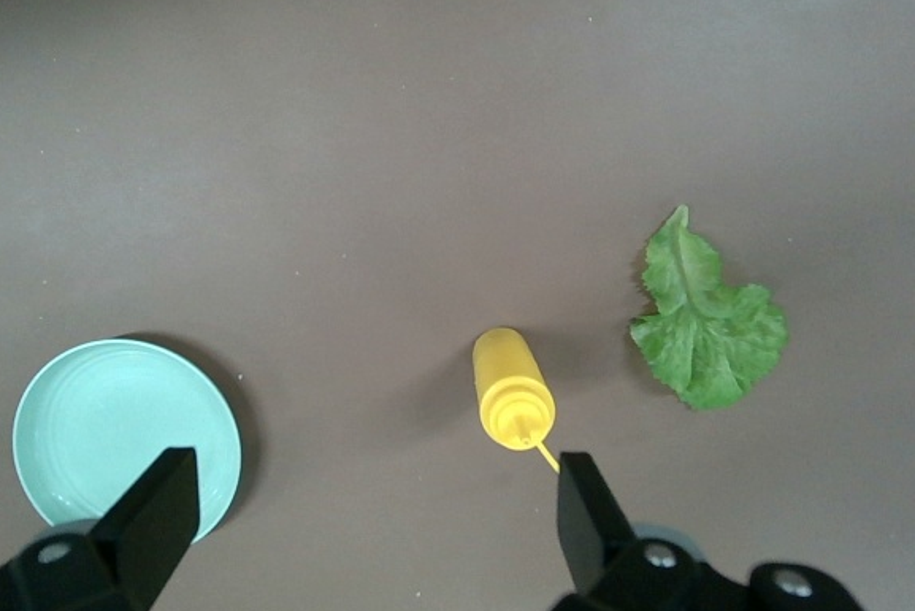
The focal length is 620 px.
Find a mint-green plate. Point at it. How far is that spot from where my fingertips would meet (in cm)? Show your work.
Where the fingertips would meet: at (383, 465), depth ≈ 16.4 cm
Mint-green plate: at (111, 402), depth ≈ 53.3 cm
Ahead = object depth − fingertip depth = 53.3 − 16.4 = 36.9 cm
Right of the fingertips ≈ -26.3 cm
Down from the fingertips ≈ 8.0 cm
Distance = √(ahead² + right² + down²) = √(36.9² + (-26.3)² + 8.0²) = 46.0 cm
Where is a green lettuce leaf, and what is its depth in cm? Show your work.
Pixel: (714, 338)
Edges: (647, 267), (757, 379)
Size in pixels = √((757 − 647)² + (379 − 267)²) = 157 px
Physical size ≈ 13.7 cm
Depth = focal length × physical size / size in pixels = 620 × 13.7 / 157 = 54.1 cm
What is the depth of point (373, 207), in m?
0.513
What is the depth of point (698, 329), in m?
0.508
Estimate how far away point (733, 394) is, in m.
0.507
